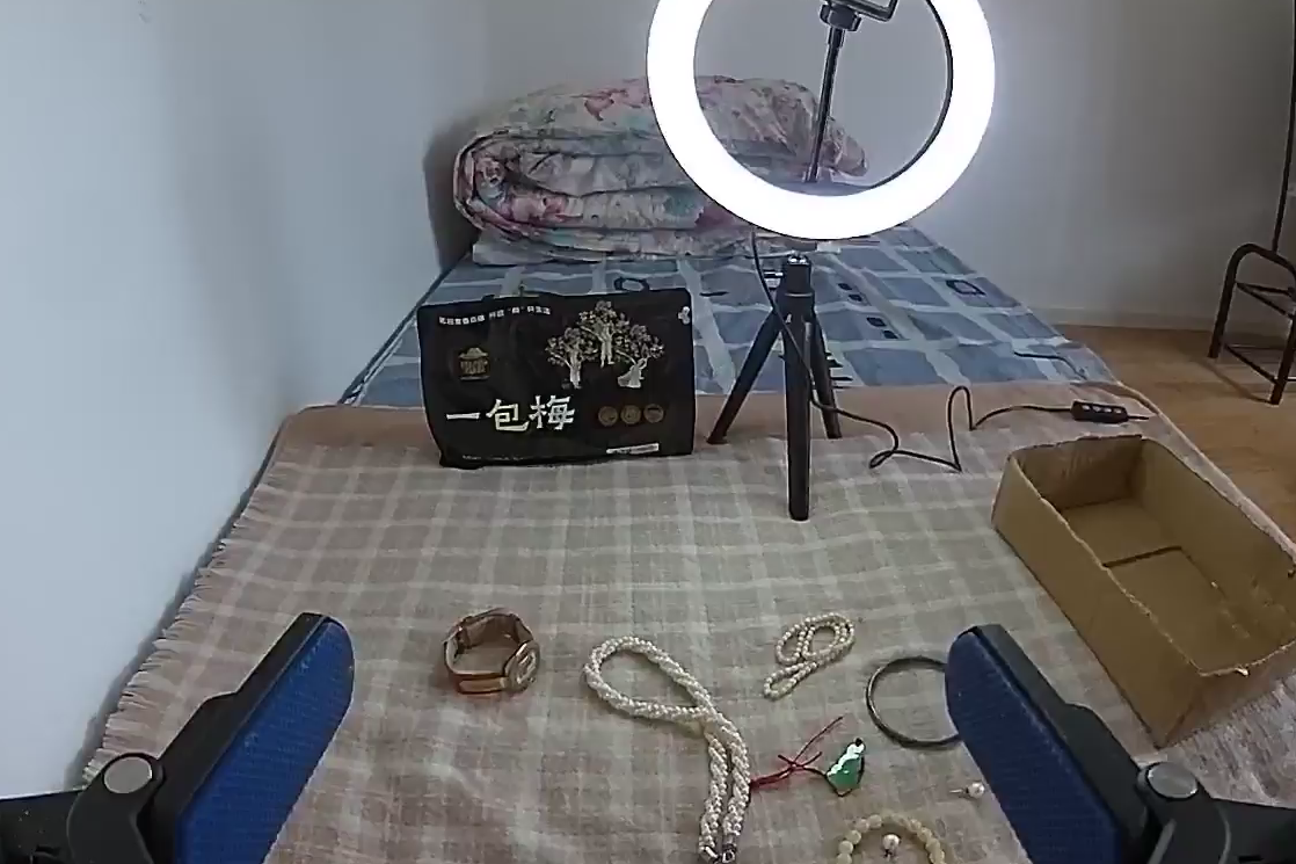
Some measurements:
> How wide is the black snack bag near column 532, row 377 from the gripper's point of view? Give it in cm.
14.5
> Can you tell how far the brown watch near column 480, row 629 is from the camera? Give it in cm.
43.5
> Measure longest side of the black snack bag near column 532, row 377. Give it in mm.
238
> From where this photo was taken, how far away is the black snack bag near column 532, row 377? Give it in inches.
24.0
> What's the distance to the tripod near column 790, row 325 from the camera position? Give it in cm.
56.2
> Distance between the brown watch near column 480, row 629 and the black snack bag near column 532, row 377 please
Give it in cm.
24.3
